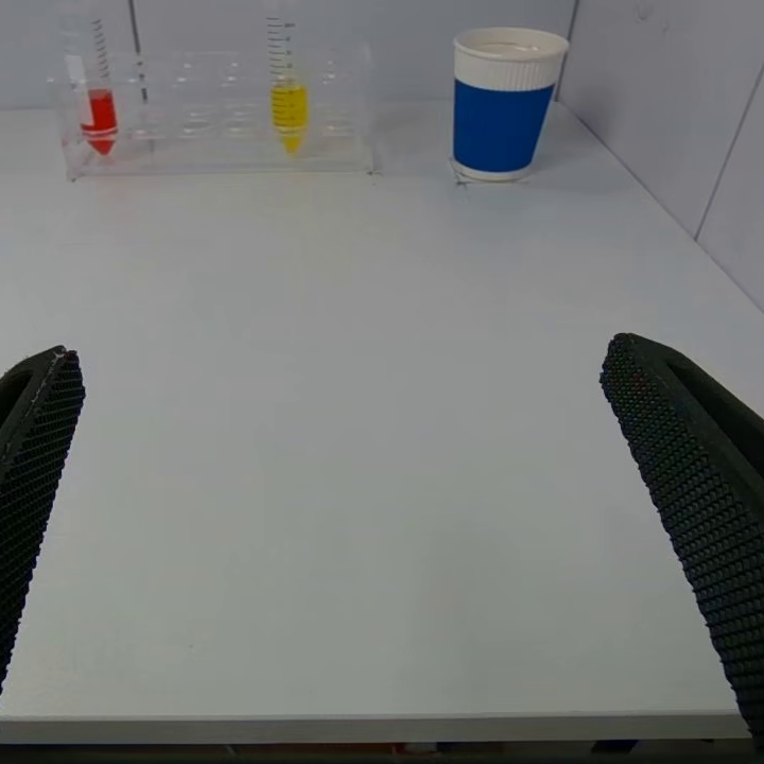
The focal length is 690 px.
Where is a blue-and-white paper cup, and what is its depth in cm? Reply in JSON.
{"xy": [508, 59], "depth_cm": 44.9}
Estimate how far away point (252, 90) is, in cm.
66.3
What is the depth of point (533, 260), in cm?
42.3
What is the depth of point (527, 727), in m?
0.21
